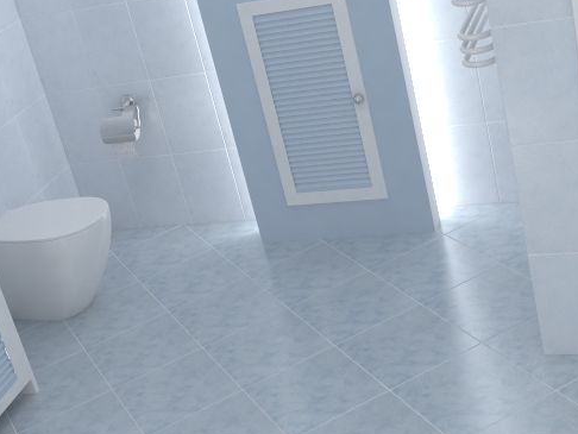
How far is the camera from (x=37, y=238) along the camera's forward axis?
376 cm

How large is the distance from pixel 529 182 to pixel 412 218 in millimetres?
1106

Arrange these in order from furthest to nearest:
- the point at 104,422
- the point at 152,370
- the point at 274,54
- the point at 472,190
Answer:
the point at 472,190
the point at 274,54
the point at 152,370
the point at 104,422

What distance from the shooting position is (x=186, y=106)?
4.25 metres

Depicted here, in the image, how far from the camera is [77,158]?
453cm

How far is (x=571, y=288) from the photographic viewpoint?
298 centimetres

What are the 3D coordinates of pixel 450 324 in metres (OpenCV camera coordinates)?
(0.51, 0.34, 3.37)

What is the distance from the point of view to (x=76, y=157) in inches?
178

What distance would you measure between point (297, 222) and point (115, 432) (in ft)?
3.99

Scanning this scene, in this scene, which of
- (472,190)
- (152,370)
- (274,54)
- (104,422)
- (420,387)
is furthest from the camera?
(472,190)

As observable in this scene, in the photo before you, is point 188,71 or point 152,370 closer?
point 152,370

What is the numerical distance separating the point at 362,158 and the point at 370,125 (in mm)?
142

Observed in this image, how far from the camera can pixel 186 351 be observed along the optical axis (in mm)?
3583

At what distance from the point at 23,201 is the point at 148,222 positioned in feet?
1.93

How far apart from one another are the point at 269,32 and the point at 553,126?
4.31ft

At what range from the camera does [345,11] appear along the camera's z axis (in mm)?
3633

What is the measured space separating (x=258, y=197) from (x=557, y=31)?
1.70m

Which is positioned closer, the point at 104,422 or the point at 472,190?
the point at 104,422

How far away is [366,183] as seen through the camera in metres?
3.93

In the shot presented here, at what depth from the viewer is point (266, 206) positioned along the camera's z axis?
4.12 m

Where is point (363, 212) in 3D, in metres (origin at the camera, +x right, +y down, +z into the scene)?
(0.28, -0.02, 4.00)

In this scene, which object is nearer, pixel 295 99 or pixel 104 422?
pixel 104 422

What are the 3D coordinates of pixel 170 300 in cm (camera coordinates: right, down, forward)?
(-44, 31, 394)
